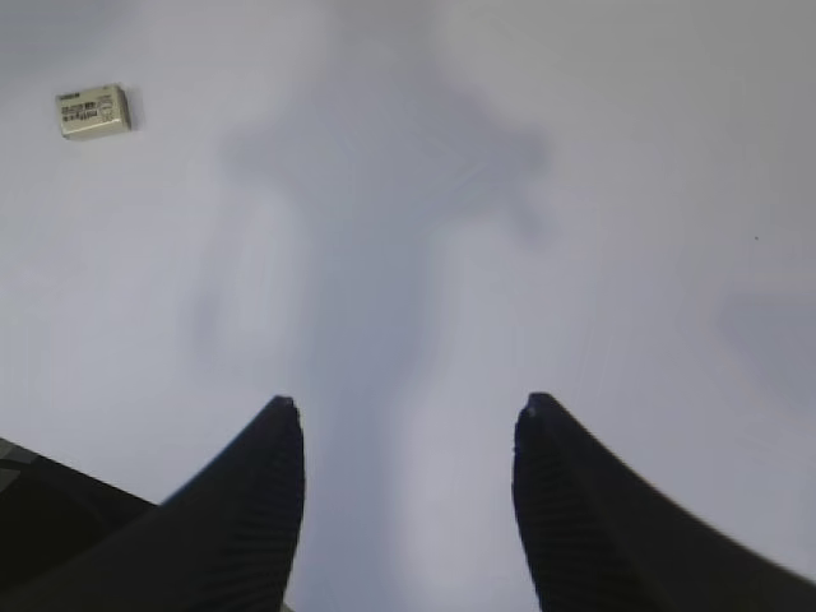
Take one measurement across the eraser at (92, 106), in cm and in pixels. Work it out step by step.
Real size ~ 2.4 cm
Opposite edges: (90, 90), (98, 136)
Size in the image = sqrt((98 - 90)**2 + (136 - 90)**2) = 47 px
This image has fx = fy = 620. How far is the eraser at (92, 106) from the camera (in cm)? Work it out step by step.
Distance = focal length * real size / size in the image = 620 * 2.4 / 47 = 31.7 cm
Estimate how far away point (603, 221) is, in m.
0.33
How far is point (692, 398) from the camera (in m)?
0.33
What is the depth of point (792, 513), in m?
0.33
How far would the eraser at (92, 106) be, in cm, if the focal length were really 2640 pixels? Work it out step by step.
Distance = focal length * real size / size in the image = 2640 * 2.4 / 47 = 134.8 cm
